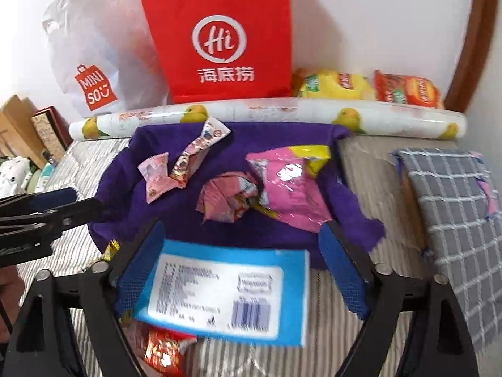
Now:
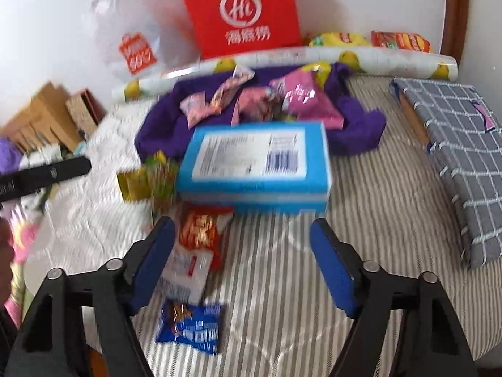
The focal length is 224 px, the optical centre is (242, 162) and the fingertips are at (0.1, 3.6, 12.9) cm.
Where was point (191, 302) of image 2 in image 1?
out of view
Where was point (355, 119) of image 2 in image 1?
[347, 218]
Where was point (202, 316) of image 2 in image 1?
out of view
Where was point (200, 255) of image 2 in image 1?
out of view
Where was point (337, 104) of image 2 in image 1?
[328, 193]
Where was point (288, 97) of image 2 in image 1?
[268, 190]
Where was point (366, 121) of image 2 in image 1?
[360, 227]
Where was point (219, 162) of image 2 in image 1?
[178, 300]
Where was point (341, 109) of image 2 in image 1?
[332, 204]
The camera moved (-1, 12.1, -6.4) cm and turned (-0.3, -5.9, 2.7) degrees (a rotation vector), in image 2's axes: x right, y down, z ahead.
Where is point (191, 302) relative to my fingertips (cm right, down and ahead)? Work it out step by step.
Same point in image 1: out of view, so can't triangulate
Estimated depth ≈ 18.2 cm
Right of the camera ≈ -5.0 cm
Down from the camera ≈ 13.6 cm
Offset = (right, down, depth) - fingertips = (-5.0, 13.6, 18.2) - (0.1, 3.6, 12.9) = (-5.1, 10.0, 5.3) cm
Between the fingers? no
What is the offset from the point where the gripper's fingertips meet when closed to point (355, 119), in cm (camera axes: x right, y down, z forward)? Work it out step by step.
Same point in image 1: (347, 218)
Lens distortion: too large to triangulate
Estimated depth ≈ 26.6 cm
Right of the camera ≈ 15.0 cm
Down from the camera ≈ -5.7 cm
Offset = (right, down, depth) - fingertips = (15.0, -5.7, 26.6) - (0.1, 3.6, 12.9) = (14.9, -9.3, 13.7) cm
Between the fingers? no
